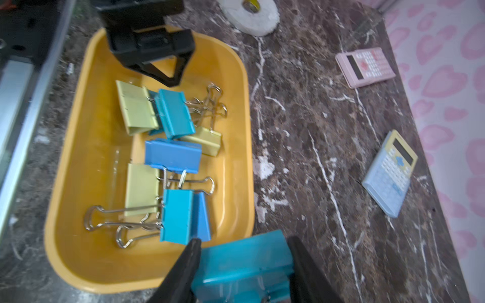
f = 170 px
(1) For a vector drawn from the blue clip at x=175, y=156 to the blue calculator at x=388, y=177 in image coordinates, does its horizontal component point right or left?
(A) right
(B) left
Solution: A
(2) If a flash went off at the camera, which object would its light reach first, the blue calculator at x=388, y=177 or the blue clip at x=175, y=156?
(A) the blue calculator
(B) the blue clip
Solution: B
(3) Asked which side of the blue calculator at x=388, y=177 the blue clip at x=175, y=156 is on, which answer would be a lie, left or right?
(A) left
(B) right
Solution: B
(4) Dragging both straight at the camera, does the blue calculator at x=388, y=177 reach it after the blue clip at x=175, y=156?
(A) yes
(B) no
Solution: A
